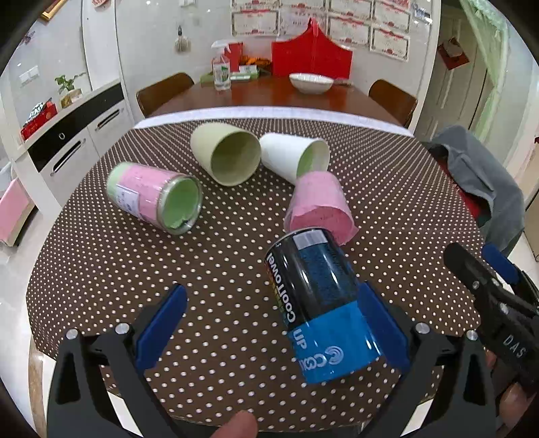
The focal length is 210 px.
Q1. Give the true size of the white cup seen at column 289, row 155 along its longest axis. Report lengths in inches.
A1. roughly 3.8 in

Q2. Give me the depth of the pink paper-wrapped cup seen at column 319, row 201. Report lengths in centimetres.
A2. roughly 18.9 cm

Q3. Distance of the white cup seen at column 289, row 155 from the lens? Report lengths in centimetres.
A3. roughly 24.5 cm

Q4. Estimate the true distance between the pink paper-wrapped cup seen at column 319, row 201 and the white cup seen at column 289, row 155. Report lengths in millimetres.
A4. roughly 88 mm

